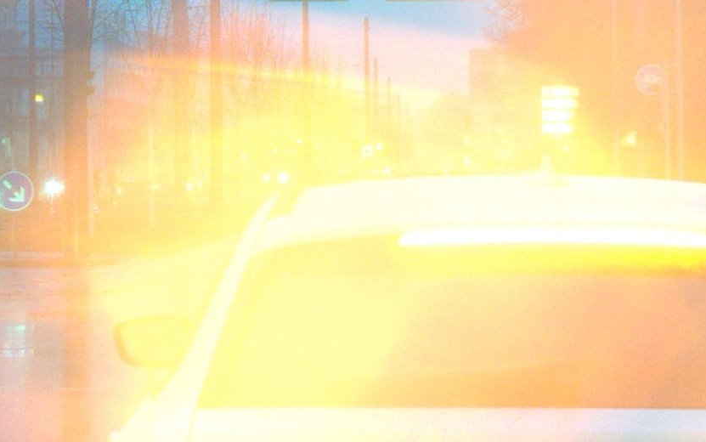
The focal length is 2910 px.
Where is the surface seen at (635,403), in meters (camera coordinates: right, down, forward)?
(0.47, 0.30, 4.86)

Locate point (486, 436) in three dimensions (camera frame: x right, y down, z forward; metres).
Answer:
(0.22, 0.36, 4.88)

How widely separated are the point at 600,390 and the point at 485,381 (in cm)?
19

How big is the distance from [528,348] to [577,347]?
84 mm

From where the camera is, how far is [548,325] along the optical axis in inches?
193

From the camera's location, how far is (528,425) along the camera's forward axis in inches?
192

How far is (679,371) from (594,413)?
0.54ft

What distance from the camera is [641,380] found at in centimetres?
485

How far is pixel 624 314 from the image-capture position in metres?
4.88

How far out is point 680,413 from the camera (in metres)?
4.86

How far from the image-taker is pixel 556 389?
16.0ft

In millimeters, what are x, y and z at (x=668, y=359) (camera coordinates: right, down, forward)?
(531, 233, 4886)

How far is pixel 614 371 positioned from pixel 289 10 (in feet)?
212

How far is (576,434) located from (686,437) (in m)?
0.18

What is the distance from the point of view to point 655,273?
16.1 ft

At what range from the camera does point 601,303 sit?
16.0 ft

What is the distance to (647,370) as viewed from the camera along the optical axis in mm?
4884
